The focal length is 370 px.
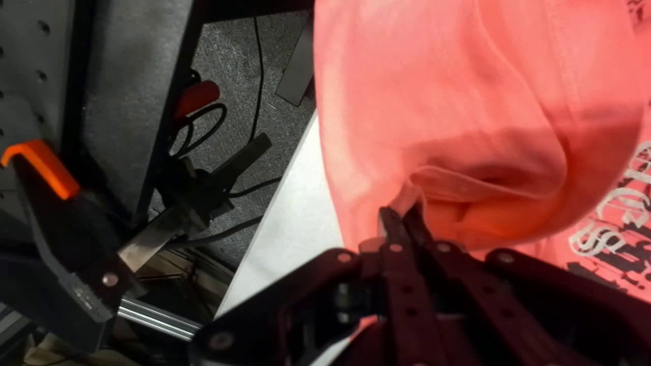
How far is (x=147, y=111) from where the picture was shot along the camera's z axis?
0.628ft

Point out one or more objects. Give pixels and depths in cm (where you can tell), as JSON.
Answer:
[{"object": "orange-handled clamp", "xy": [46, 168], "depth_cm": 19.9}, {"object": "sweatshirt", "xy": [447, 91]}]

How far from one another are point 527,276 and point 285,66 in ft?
3.483

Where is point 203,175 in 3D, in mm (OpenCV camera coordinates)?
(-105, -7, 315)

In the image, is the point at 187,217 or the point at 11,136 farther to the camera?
the point at 187,217

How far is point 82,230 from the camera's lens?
0.210 m

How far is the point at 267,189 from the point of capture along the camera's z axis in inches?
48.46

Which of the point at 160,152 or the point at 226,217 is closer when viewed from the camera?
the point at 160,152

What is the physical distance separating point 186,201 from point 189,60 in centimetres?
13.3

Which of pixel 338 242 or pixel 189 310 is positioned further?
pixel 189 310

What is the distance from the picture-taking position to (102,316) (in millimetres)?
207

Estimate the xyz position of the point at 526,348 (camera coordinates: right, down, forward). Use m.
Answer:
(0.040, 0.033, 0.075)

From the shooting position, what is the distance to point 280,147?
118.8 cm

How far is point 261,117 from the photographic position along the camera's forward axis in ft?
3.852

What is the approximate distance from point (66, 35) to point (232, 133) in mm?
1144

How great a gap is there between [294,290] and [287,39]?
104.5 centimetres

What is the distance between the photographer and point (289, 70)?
3.378 feet

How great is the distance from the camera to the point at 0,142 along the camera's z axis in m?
0.209
